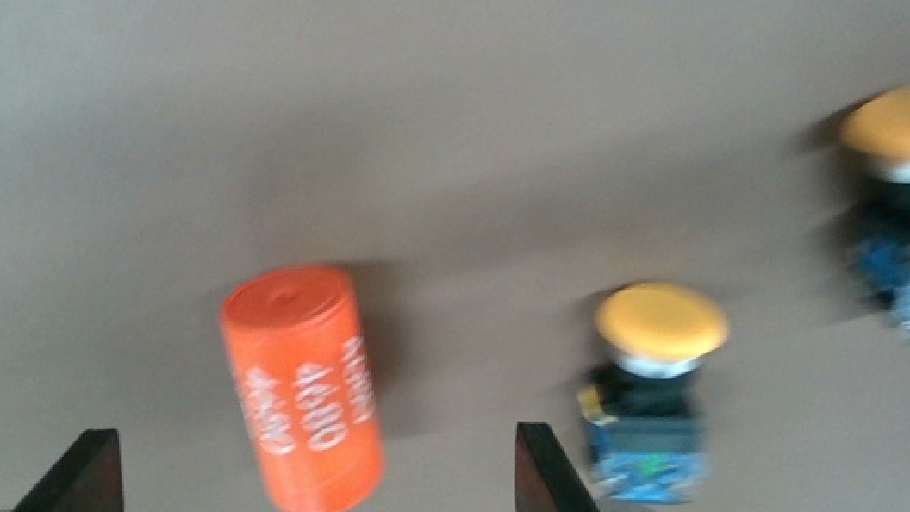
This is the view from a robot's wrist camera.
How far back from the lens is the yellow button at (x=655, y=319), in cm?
22.9 cm

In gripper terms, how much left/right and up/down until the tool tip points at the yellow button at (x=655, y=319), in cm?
11.1 cm right / 1.1 cm up

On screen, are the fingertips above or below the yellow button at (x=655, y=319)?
below

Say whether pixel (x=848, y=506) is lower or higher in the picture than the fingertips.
lower

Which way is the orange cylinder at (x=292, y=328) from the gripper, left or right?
left

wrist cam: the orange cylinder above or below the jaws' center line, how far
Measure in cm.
1.3 cm up

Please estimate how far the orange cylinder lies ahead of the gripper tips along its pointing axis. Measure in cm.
5.1 cm

